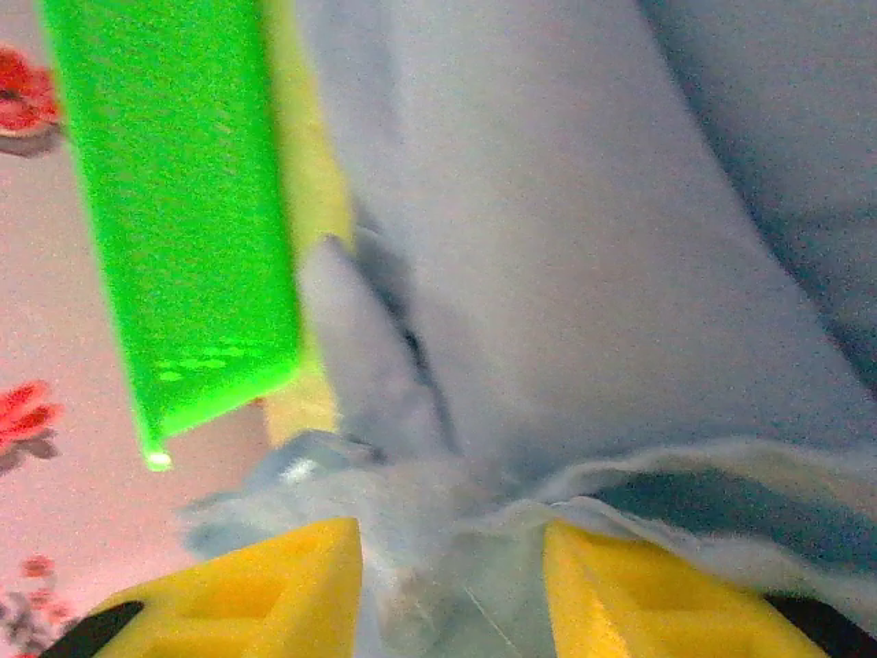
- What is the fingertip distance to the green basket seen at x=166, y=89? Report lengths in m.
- I'd put it at 0.255 m.
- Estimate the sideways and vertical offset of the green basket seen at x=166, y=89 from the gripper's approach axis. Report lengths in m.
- It's 0.133 m to the left and 0.070 m up in the gripper's frame.
